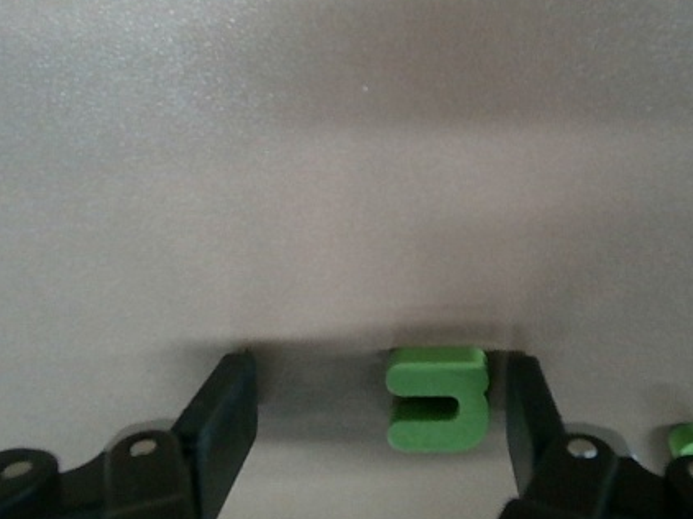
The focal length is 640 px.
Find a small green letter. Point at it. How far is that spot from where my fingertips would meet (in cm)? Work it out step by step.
Where the fingertips would meet: at (379, 407), depth: about 16.4 cm
Small green letter: at (440, 414), depth: about 15.0 cm
Ahead = object depth - fingertip depth = 15.0 - 16.4 = -1.4 cm
Right of the fingertips: about 1.5 cm
Down from the fingertips: about -0.3 cm
Total distance = sqrt(ahead^2 + right^2 + down^2) = sqrt((-1.4)^2 + 1.5^2 + (-0.3)^2) = 2.1 cm
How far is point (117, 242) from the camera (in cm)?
14.9
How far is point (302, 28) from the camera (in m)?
0.138
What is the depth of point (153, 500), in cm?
9.3
